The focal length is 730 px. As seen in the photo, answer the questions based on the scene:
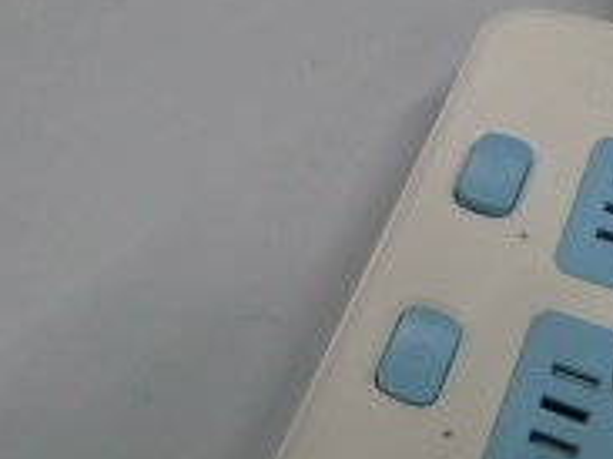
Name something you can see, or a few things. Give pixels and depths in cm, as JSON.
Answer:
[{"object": "power strip", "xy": [450, 400], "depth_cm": 12.9}]

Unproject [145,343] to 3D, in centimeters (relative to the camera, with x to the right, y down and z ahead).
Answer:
(-3.9, 2.7, 17.1)

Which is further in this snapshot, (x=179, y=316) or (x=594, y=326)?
(x=179, y=316)

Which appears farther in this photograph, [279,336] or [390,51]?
[390,51]

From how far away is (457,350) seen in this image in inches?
5.27

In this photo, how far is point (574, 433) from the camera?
0.124 metres

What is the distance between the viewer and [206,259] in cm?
18.2

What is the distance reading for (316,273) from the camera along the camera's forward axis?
178 millimetres

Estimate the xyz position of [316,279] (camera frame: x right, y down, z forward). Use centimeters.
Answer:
(0.2, 1.2, 17.7)

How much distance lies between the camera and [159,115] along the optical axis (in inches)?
8.28

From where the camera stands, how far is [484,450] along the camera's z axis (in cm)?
12.4

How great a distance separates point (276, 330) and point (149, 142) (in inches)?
2.78

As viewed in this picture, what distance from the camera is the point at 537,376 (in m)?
0.130

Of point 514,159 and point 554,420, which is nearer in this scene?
point 554,420

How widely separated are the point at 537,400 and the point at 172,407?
78 mm

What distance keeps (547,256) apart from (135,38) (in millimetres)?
148

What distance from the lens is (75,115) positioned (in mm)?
213
